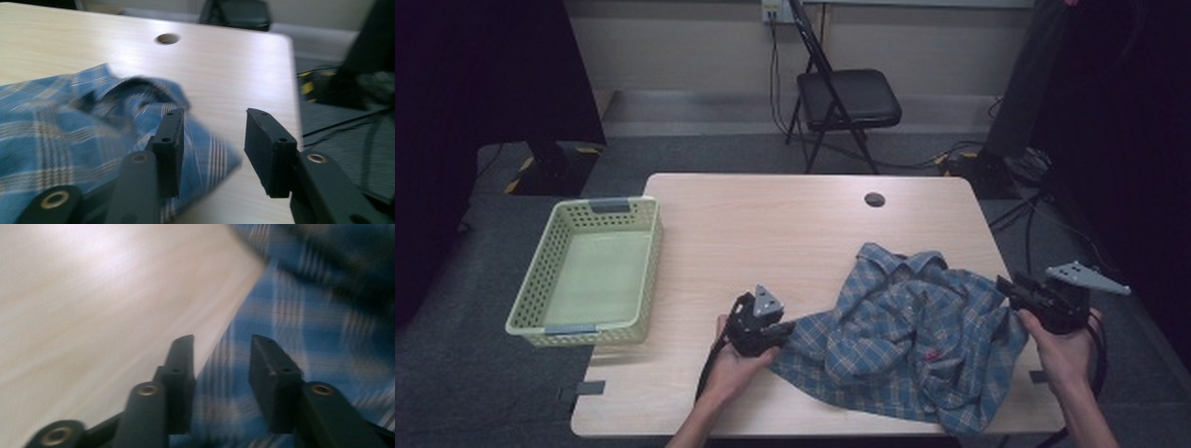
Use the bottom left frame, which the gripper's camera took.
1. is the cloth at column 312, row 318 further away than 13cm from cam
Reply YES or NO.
YES.
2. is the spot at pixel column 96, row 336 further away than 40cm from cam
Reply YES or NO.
NO.
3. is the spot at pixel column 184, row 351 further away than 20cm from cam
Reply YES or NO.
NO.
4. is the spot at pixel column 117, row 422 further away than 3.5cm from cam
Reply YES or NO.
YES.
